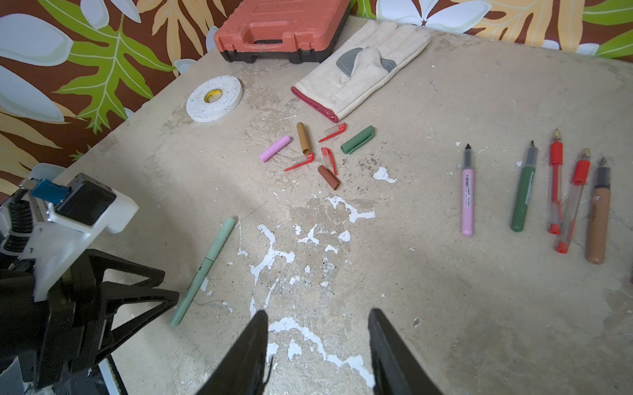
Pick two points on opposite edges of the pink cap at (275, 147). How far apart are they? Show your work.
Physical size ~ 5.7 cm
Edges: (261, 159), (289, 137)
Size in the image = sqrt((289 - 261)**2 + (159 - 137)**2) = 36 px
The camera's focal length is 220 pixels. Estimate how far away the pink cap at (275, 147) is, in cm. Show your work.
Depth = focal length * physical size / size in the image = 220 * 5.7 / 36 = 34.8 cm
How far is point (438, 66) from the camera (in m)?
0.384
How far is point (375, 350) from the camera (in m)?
0.082
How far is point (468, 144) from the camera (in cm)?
29.7
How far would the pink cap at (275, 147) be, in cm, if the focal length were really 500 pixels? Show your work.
Depth = focal length * physical size / size in the image = 500 * 5.7 / 36 = 79.2 cm
